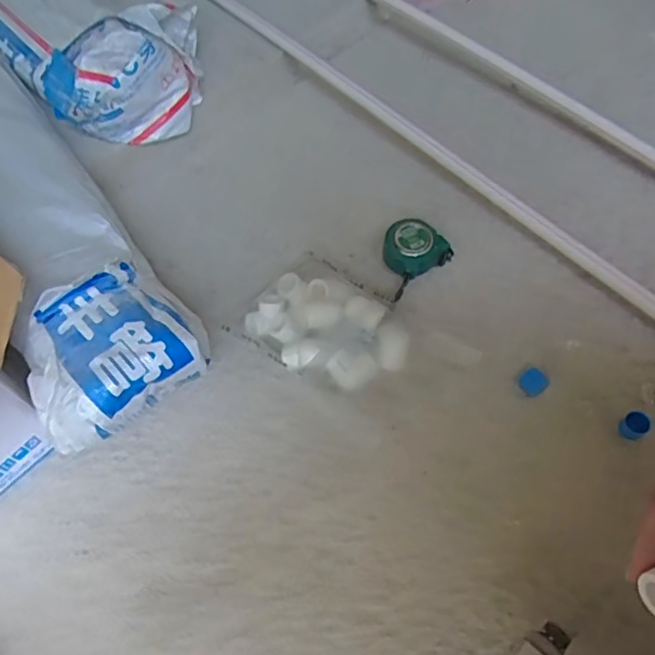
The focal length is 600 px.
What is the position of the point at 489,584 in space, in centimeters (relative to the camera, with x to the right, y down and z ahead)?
(14.0, 22.3, 51.8)

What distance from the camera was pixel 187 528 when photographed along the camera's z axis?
1.874 feet

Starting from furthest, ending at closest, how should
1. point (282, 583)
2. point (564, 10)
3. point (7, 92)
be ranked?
point (564, 10) > point (7, 92) > point (282, 583)

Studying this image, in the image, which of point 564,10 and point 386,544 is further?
point 564,10

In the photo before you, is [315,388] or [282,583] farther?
[315,388]

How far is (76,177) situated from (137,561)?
1.416 feet

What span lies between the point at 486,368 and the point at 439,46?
52.6 cm

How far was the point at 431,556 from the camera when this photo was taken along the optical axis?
0.537 m

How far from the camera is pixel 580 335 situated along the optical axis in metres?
0.628

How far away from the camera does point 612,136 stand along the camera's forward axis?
28.16 inches

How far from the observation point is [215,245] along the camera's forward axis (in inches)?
31.06

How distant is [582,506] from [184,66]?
71.6 cm

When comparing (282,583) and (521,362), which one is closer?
(282,583)

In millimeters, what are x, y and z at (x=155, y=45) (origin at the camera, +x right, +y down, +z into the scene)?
(-222, -364, 770)

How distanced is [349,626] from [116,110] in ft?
2.181

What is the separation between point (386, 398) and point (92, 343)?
0.939 ft

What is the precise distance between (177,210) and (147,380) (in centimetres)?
35.4

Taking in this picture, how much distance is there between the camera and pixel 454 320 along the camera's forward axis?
638 millimetres

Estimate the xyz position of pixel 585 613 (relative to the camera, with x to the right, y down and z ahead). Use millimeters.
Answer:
(217, 240, 501)

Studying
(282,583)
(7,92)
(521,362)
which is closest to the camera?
(282,583)

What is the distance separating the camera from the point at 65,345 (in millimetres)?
547

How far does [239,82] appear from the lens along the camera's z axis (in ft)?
2.830

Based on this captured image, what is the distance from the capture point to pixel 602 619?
1.631 feet
